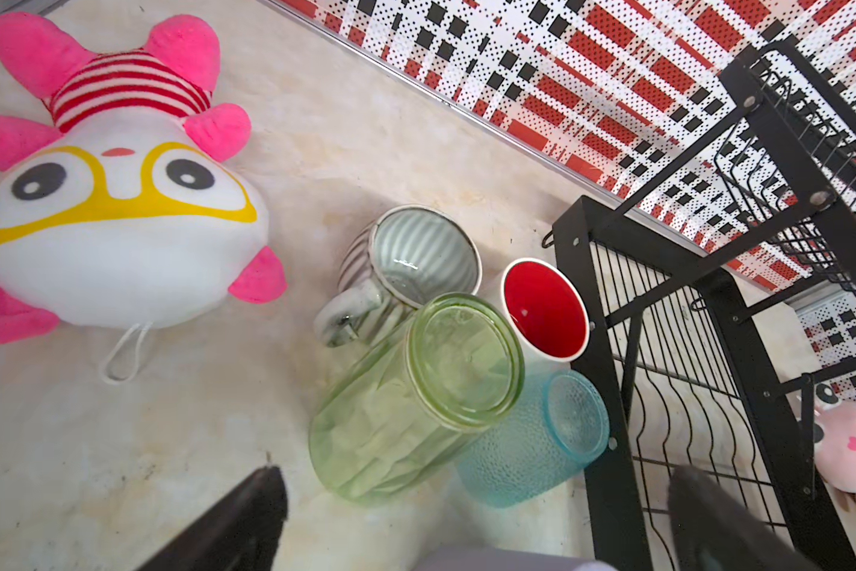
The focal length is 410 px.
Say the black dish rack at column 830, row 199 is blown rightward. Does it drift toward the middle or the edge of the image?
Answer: the edge
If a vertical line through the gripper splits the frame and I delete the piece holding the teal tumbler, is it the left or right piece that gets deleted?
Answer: right
